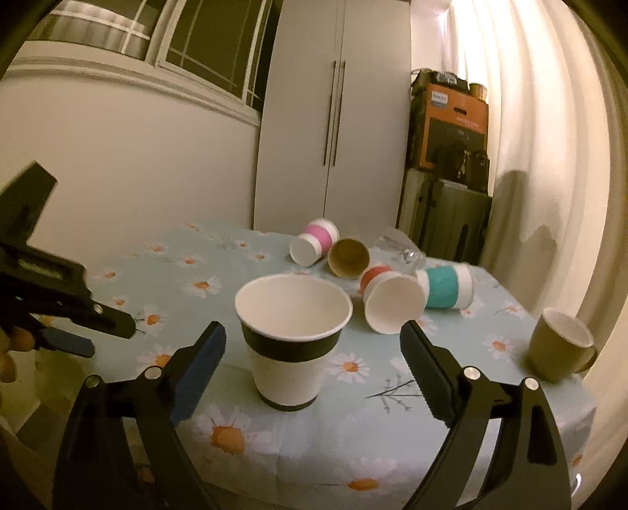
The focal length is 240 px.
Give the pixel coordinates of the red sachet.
I can't answer that: there isn't a red sachet in the photo.
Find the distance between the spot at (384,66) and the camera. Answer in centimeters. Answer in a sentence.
The spot at (384,66) appears at a camera distance of 119.4 cm.
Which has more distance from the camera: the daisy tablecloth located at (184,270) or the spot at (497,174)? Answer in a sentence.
Of the spot at (497,174) and the daisy tablecloth located at (184,270), the one with the larger depth is the spot at (497,174).
